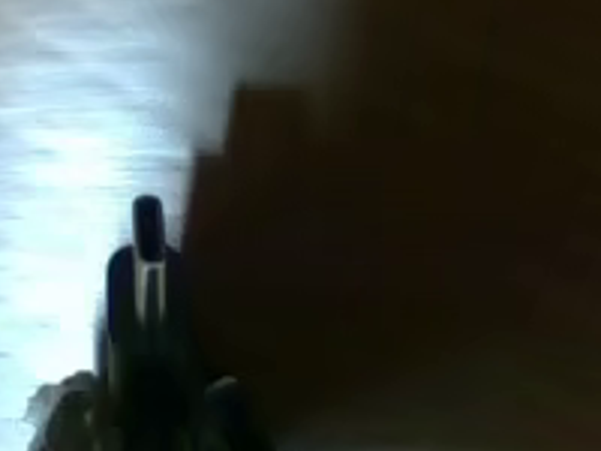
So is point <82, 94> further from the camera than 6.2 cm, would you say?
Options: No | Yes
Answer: Yes
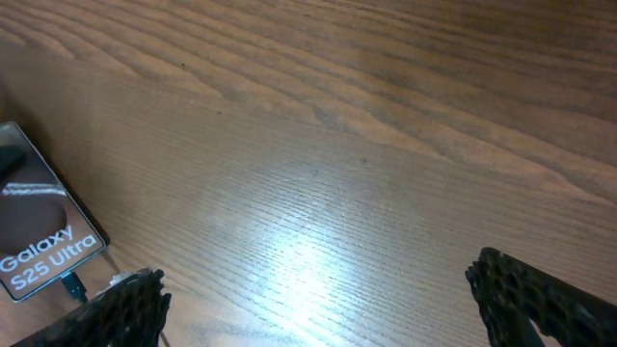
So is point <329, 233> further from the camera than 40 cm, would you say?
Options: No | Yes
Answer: No
